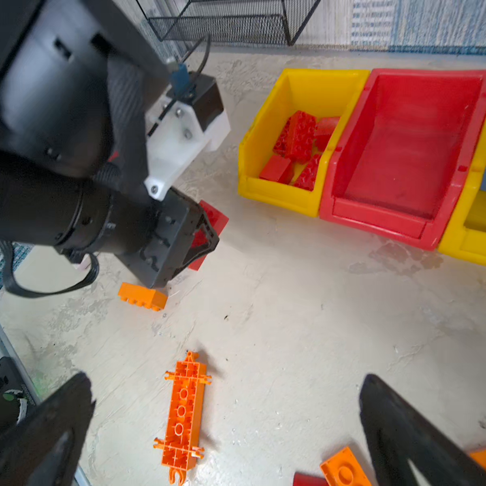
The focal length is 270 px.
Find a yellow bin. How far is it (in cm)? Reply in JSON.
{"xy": [317, 92], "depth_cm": 39.4}
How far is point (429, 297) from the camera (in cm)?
28.7
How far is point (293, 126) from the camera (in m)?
0.411
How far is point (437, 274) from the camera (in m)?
0.292
